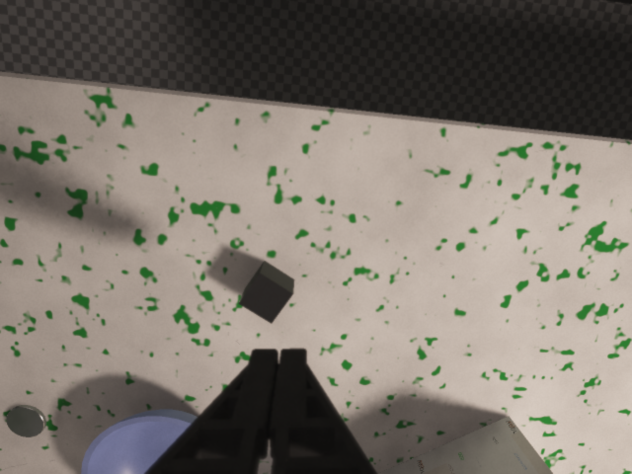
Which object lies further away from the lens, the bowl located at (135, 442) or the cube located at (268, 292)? The bowl.
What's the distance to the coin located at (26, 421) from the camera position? 18.8 cm.
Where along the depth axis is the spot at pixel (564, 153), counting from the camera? 16.4 cm.
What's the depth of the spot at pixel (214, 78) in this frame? 70.8 cm.
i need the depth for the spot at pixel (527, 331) 18.7 cm.
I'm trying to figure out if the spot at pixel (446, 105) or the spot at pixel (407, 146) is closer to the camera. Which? The spot at pixel (407, 146).
